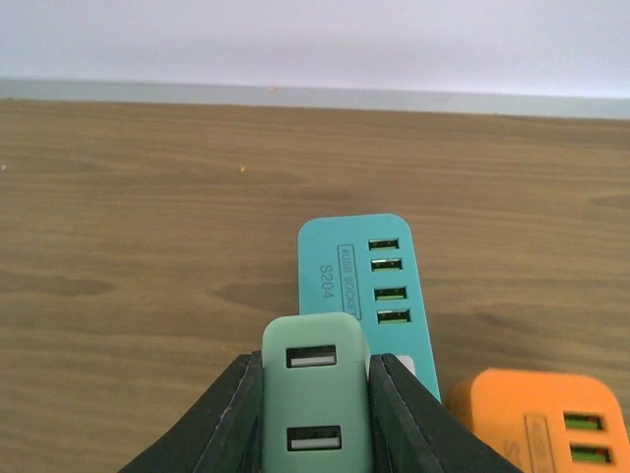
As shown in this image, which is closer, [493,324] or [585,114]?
[493,324]

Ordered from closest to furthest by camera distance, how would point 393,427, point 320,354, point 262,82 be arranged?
point 393,427
point 320,354
point 262,82

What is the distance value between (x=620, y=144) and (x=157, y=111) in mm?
280

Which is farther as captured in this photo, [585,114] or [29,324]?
[585,114]

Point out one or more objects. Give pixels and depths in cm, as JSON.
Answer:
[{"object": "orange power strip", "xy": [541, 419], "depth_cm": 12.8}, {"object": "mint-green plug adapter", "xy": [315, 395], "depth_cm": 8.8}, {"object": "teal power strip", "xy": [359, 286], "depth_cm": 13.5}]

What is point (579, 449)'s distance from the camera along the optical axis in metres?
0.125

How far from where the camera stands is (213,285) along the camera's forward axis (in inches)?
7.55

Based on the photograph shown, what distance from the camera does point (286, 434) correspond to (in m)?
0.086

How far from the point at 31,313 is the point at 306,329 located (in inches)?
6.65

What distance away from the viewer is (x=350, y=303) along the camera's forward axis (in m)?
0.133

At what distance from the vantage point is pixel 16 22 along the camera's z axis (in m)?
0.246

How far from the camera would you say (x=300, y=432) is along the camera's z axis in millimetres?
86

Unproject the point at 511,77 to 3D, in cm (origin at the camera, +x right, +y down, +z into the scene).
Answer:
(12.6, -10.4, 24.3)

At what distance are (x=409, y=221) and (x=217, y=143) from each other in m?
0.125

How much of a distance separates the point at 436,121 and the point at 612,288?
0.127 meters

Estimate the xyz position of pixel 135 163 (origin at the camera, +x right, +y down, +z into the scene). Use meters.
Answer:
(-0.108, -0.047, 0.233)

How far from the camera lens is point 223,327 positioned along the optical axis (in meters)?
0.181

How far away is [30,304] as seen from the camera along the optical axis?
19.3cm
